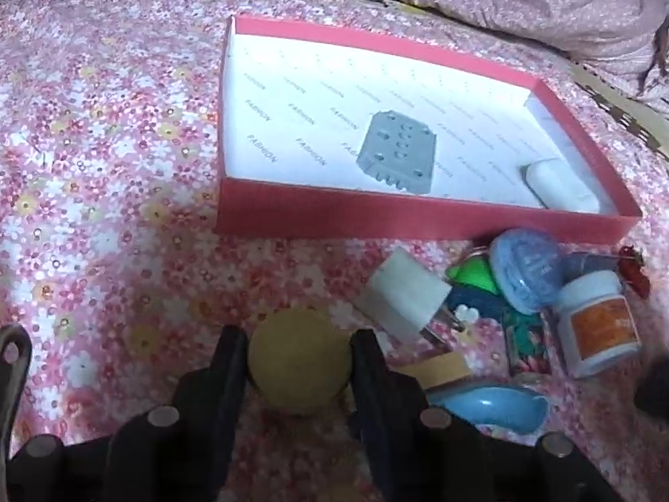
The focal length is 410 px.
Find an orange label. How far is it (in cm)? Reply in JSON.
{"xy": [596, 323], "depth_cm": 14.8}
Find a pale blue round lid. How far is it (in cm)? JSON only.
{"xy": [526, 268], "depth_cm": 16.3}
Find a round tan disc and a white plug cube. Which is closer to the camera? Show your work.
Round tan disc: pixel (298, 366), depth ≈ 11.1 cm
White plug cube: pixel (405, 292), depth ≈ 15.0 cm
Compare the depths: 11.1 < 15.0
Closer to the camera: round tan disc
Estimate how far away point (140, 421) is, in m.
0.08
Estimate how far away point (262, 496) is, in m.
0.12
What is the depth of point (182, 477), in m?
0.07
